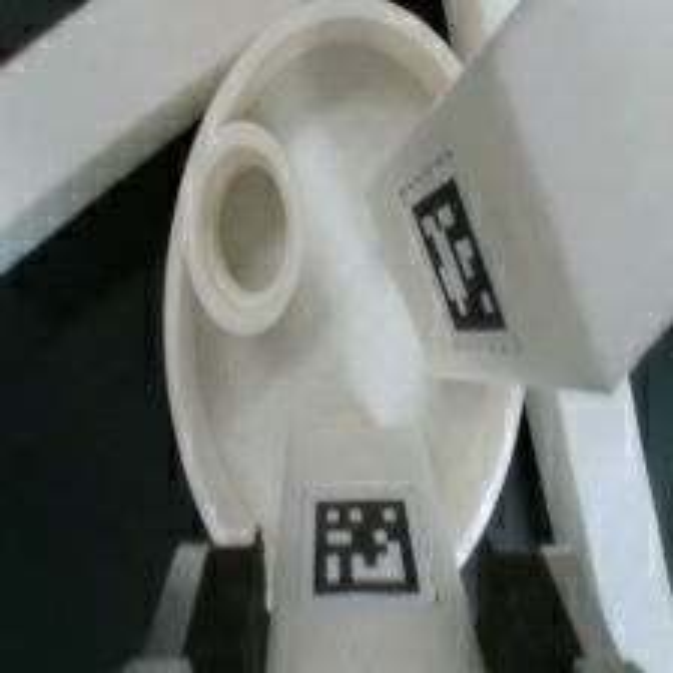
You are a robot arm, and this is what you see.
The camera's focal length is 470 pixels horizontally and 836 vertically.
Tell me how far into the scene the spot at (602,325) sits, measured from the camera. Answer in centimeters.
about 7.3 centimeters
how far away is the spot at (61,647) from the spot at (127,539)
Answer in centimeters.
about 3.3 centimeters
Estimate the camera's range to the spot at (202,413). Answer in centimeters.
about 14.2 centimeters
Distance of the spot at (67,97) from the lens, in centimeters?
about 12.3 centimeters
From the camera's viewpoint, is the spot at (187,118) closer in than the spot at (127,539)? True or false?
true
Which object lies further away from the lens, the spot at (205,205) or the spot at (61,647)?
the spot at (61,647)
